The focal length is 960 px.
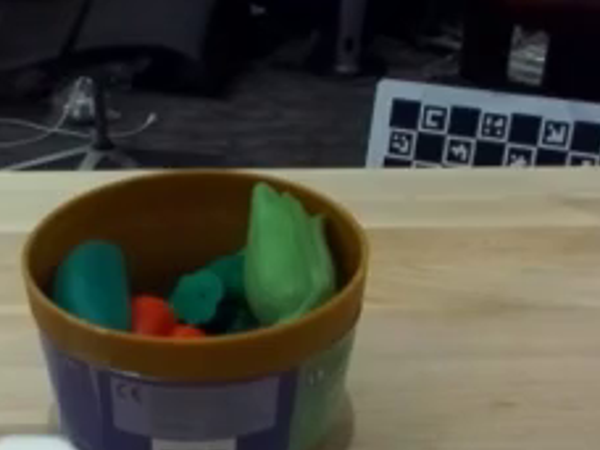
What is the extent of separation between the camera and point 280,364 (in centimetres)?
36.1

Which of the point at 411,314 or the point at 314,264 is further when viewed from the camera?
the point at 411,314

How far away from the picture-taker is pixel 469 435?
1.450 ft

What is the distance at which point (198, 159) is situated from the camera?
2832 millimetres

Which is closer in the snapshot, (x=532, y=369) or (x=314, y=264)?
(x=314, y=264)

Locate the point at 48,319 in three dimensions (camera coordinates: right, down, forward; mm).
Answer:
(-97, 36, 361)

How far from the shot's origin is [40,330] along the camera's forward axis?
1.216 feet

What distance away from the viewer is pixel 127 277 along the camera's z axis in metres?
0.41

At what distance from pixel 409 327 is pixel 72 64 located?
5.314ft

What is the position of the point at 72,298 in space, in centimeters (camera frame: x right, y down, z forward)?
(-9.3, 3.0, 38.7)

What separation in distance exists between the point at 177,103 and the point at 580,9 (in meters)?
1.88

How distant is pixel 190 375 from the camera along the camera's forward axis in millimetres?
352

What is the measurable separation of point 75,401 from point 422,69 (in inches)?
127.09

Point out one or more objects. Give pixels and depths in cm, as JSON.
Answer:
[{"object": "bucket", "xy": [193, 351], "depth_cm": 34.7}]

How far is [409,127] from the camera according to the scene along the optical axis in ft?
5.73

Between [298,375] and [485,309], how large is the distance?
0.20 m

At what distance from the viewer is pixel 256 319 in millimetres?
409

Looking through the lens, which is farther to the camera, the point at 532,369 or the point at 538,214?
the point at 538,214
